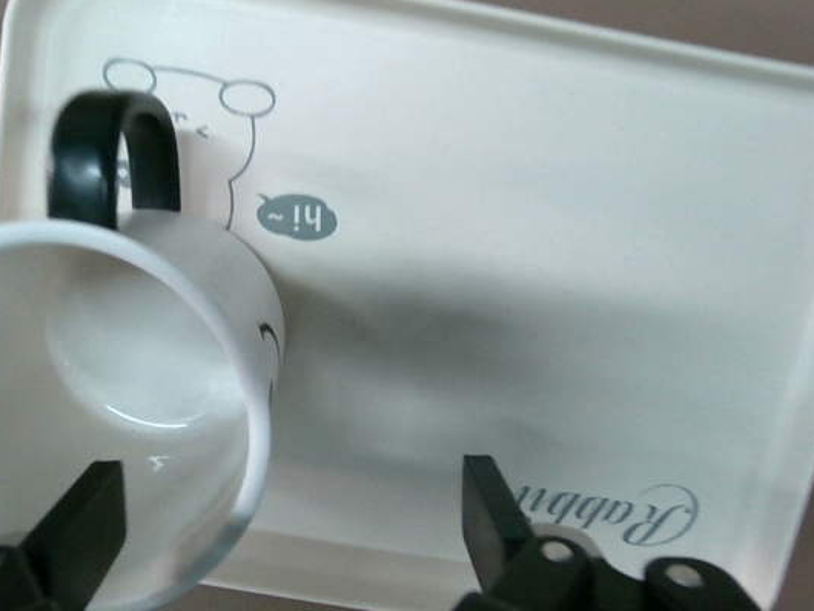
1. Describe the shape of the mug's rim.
The mug's rim is round.
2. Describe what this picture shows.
A white mug with a black handle sits on a cream tray printed with a cartoon animal and lettering, with black gripper fingers at the bottom edge.
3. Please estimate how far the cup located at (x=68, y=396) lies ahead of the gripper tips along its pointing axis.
For the fingertips to be even with the cup located at (x=68, y=396), the arm must advance 3.7 centimeters.
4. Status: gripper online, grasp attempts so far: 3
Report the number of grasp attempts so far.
3 attempts
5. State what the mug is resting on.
The mug is on a pale tray.
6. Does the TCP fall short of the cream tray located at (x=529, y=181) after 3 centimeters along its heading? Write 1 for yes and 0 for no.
1
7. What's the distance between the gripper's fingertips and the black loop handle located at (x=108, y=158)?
Straight-line range from the fingertips to the black loop handle located at (x=108, y=158): 9.7 centimeters.
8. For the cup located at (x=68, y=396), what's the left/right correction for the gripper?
Relative to the jaws, the side-to-side position of the cup located at (x=68, y=396) is 7.9 centimeters to the left.
